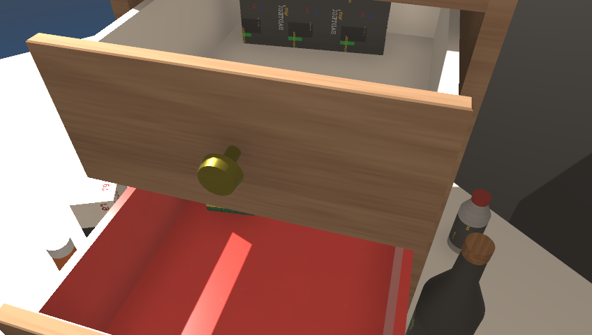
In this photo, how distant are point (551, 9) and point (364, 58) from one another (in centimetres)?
48.4

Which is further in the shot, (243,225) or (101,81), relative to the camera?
(243,225)

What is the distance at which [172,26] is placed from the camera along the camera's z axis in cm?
39.7

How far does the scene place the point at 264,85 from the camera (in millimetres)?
231

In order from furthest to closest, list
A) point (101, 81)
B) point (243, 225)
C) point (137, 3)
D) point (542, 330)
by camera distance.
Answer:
point (542, 330)
point (243, 225)
point (137, 3)
point (101, 81)

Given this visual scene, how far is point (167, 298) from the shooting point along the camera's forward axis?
0.410 m

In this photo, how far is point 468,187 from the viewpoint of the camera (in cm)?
107.5

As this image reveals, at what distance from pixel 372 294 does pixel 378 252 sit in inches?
2.04

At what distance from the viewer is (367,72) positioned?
0.454 metres

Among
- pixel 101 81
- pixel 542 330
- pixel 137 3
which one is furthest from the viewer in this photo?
pixel 542 330

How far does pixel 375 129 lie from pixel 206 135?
0.351 ft

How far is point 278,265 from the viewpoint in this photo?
0.438m

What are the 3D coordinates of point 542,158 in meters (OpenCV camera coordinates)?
(0.504, -0.018, 0.874)

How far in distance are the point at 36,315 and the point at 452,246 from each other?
0.707 m

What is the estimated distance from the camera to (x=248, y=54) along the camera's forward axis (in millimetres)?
483

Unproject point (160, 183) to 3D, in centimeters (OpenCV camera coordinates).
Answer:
(-10.0, 1.2, 31.6)

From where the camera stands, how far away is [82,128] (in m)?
0.299

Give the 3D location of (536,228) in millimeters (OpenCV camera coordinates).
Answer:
(536, 136, 951)

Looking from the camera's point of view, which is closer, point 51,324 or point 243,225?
point 51,324

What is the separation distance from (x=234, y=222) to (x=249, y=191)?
19.5cm

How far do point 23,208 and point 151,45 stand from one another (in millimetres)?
708

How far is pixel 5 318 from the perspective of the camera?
0.895 ft

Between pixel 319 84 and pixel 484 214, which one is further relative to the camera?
pixel 484 214
